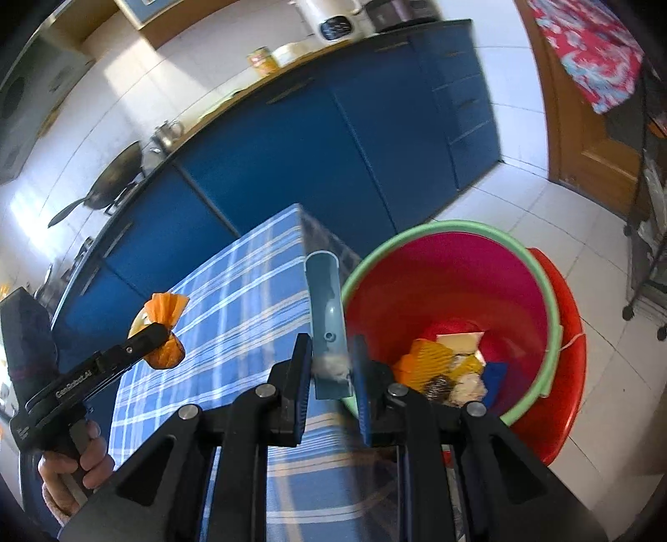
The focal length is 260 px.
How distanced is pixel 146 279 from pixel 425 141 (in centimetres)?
107.7

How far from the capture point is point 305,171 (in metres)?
0.712

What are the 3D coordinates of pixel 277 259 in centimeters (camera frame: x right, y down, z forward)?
(-8.2, -2.6, 38.1)

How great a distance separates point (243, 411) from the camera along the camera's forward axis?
0.066 metres

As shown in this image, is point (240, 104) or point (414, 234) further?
point (240, 104)

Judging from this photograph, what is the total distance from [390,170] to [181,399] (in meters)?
0.873

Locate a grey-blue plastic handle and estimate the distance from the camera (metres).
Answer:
(327, 317), 0.125 metres

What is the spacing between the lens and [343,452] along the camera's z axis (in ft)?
0.561

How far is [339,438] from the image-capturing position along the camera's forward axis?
0.180m

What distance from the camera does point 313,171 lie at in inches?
28.33

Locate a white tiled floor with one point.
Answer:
(563, 217)

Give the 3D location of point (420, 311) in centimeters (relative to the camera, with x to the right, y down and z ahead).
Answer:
(14.6, 5.8, 40.2)

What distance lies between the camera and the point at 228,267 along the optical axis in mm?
450

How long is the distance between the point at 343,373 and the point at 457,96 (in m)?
1.118

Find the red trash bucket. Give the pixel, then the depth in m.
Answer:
(450, 266), 0.322 m

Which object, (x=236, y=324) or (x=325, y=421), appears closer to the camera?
(x=325, y=421)

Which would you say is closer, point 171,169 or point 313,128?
point 171,169

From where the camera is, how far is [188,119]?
2.747ft

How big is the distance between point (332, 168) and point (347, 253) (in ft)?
1.049

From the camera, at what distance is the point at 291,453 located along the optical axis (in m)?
0.183
